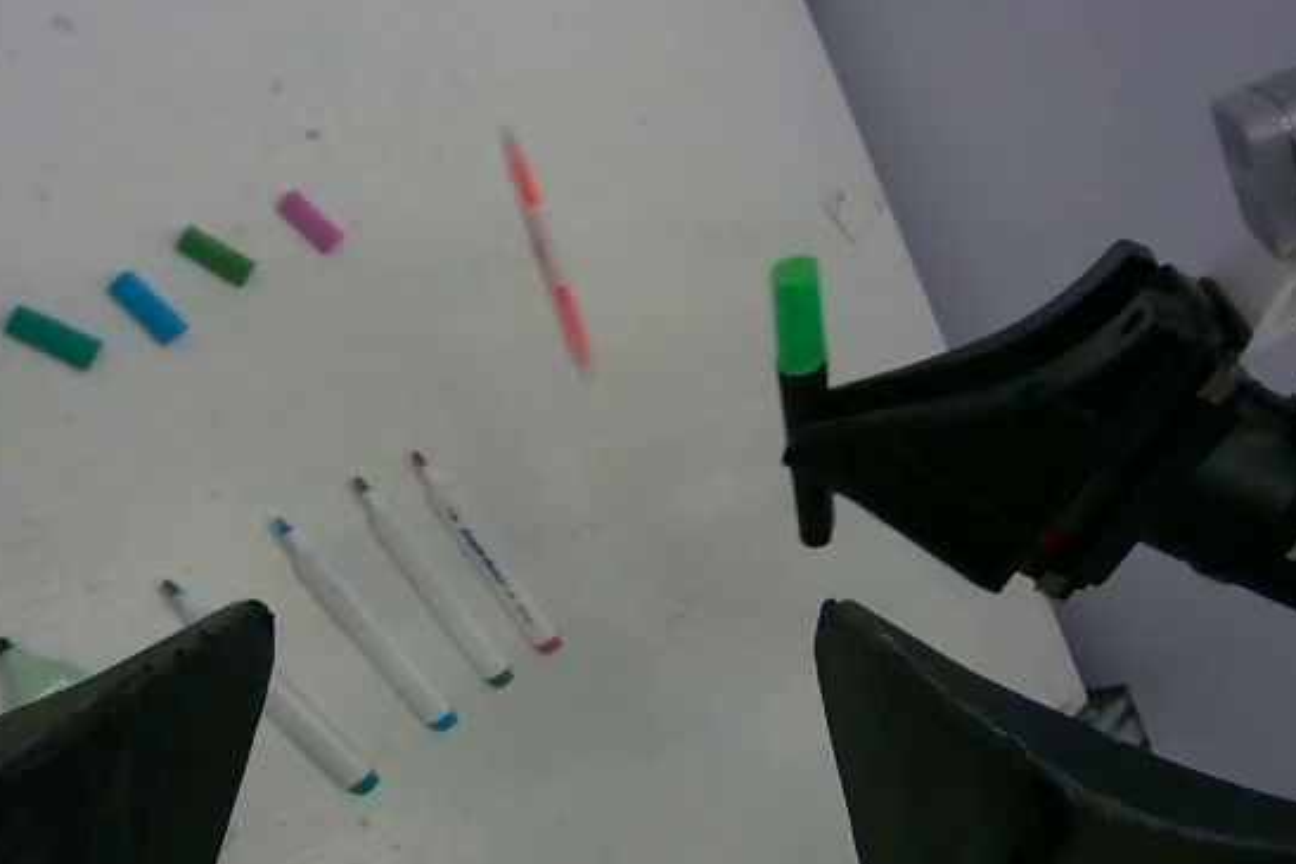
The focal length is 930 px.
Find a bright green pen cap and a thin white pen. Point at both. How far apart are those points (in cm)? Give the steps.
Bright green pen cap: at (797, 275), depth ≈ 28.4 cm
Thin white pen: at (330, 590), depth ≈ 37.8 cm
Offset across the image ≈ 20.4 cm
Depth offset = 37.8 − 28.4 = 9.4 cm
Distance = √(offset across the image² + depth offset²) = √(20.4² + 9.4²) = 22.5 cm
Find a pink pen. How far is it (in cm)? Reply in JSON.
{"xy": [529, 197], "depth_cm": 51.9}
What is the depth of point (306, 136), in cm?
43.9
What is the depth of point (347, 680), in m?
0.373
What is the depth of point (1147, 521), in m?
0.263
